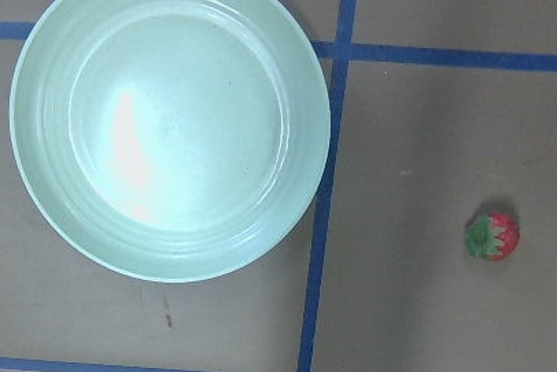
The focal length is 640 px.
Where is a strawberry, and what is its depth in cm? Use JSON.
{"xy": [491, 235], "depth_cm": 40.5}
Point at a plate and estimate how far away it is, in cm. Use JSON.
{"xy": [170, 122], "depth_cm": 40.9}
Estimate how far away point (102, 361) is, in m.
0.48
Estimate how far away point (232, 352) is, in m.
0.47
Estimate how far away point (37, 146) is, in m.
0.41
